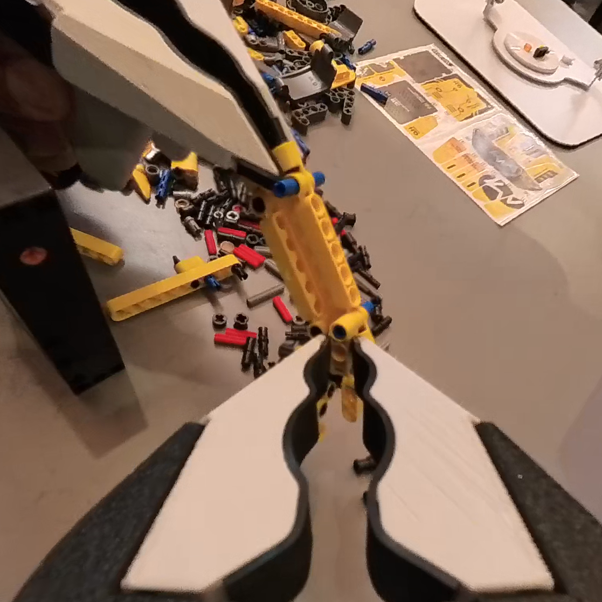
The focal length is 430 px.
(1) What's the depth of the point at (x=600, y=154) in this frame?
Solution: Relative to the camera, the point at (x=600, y=154) sits at a depth of 41.9 centimeters.
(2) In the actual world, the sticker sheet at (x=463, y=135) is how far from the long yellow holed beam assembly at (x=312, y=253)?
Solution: The vector from the sticker sheet at (x=463, y=135) to the long yellow holed beam assembly at (x=312, y=253) has a length of 29.6 centimeters.
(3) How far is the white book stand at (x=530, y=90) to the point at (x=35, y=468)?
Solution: Going straight from the white book stand at (x=530, y=90) to the point at (x=35, y=468) covers 50.7 centimeters.
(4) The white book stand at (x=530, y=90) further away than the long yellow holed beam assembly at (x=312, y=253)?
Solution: yes
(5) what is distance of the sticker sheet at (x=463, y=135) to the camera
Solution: The estimated depth of the sticker sheet at (x=463, y=135) from the camera is 38.7 centimeters.
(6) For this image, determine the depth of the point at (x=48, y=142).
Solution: The camera is separated from the point at (x=48, y=142) by 19.1 centimeters.
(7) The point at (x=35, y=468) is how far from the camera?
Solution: Seen from the camera, the point at (x=35, y=468) lies at a depth of 18.0 centimeters.
